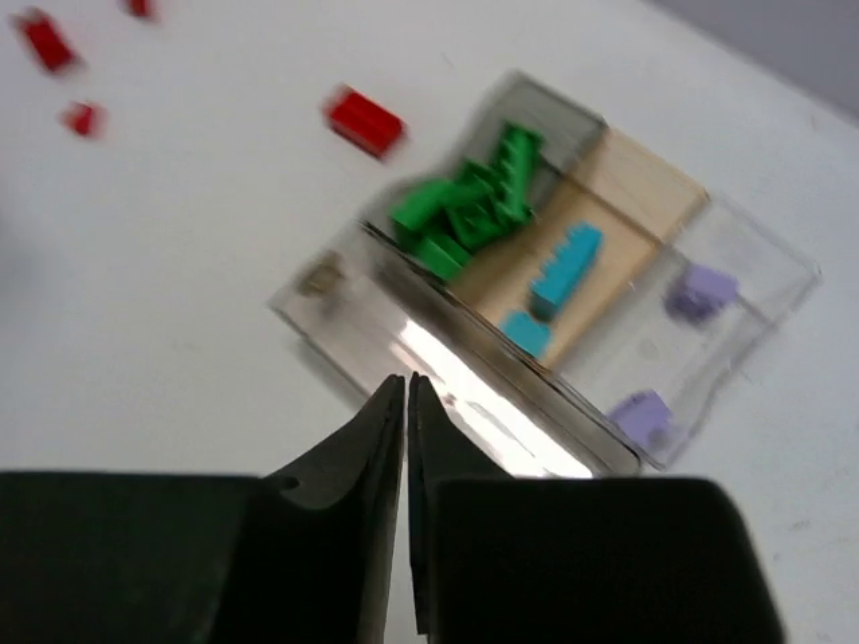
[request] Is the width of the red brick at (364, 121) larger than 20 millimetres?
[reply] Yes
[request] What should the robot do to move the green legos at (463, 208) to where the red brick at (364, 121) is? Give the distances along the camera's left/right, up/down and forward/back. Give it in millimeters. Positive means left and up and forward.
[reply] +75, +87, +71
